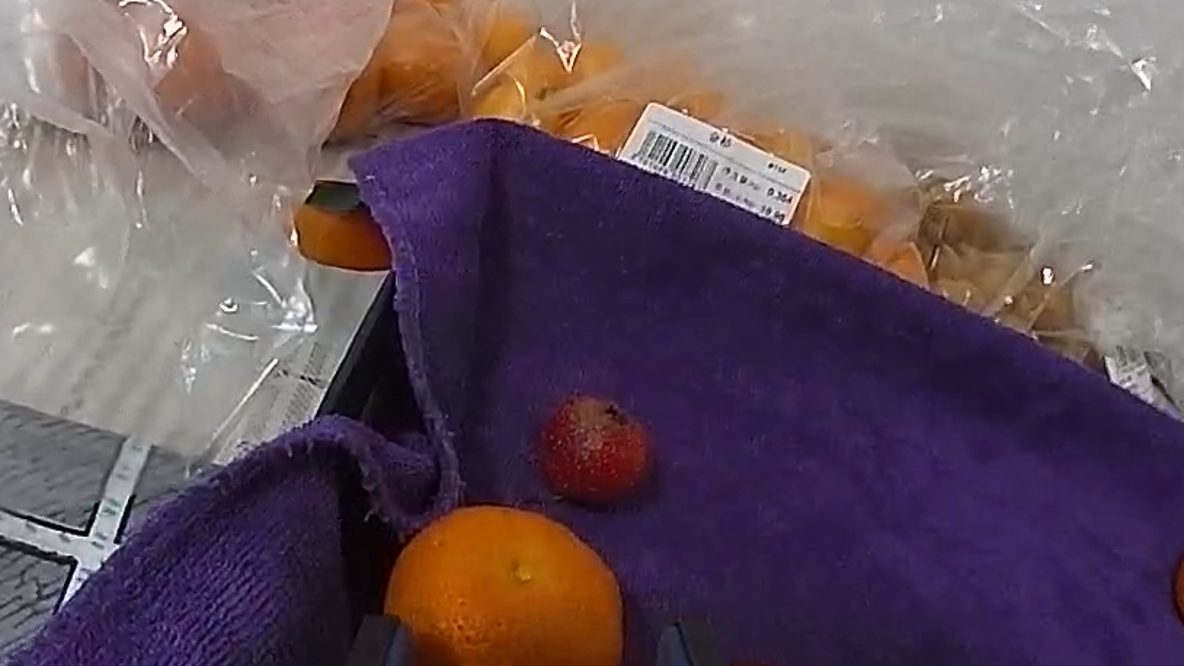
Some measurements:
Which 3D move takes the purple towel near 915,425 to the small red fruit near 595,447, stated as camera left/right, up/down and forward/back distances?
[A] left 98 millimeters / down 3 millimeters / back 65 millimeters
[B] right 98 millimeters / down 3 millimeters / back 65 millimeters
A
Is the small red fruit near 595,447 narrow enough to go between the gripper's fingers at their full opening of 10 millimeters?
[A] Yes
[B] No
B
